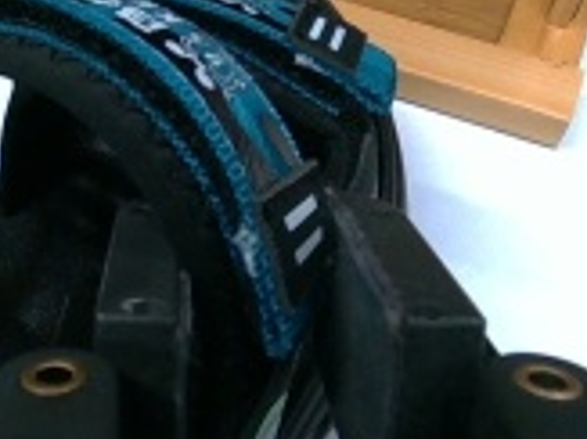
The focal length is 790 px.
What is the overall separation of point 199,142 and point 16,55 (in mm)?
21

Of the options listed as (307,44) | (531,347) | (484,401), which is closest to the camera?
(484,401)

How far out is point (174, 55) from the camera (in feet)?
0.261

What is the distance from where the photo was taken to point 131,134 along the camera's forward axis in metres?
0.076

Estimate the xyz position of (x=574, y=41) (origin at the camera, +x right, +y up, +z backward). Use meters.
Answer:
(0.071, 0.046, -0.213)

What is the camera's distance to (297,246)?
86mm

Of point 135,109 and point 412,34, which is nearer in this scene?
point 135,109

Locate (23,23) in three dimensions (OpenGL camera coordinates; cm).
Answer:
(-2.8, 2.0, -7.7)

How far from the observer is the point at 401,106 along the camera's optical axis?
20.5cm

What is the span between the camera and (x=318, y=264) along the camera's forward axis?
0.091m

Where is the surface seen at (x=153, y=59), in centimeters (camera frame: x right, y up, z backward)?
(-1.4, 1.6, -7.7)

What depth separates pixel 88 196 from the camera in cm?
13.4

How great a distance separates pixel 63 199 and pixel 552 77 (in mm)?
127

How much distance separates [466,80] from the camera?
0.654ft

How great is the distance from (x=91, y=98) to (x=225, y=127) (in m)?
0.014

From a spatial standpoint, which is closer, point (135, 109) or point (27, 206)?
point (135, 109)

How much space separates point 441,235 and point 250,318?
0.107 metres

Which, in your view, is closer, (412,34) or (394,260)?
(394,260)

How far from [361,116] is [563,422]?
0.214 feet

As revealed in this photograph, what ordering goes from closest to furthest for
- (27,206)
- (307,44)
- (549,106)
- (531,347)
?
(307,44)
(27,206)
(531,347)
(549,106)

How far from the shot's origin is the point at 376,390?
0.076 metres

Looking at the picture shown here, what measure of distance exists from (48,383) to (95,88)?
0.095 ft

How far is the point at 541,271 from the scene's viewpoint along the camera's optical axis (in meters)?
0.178
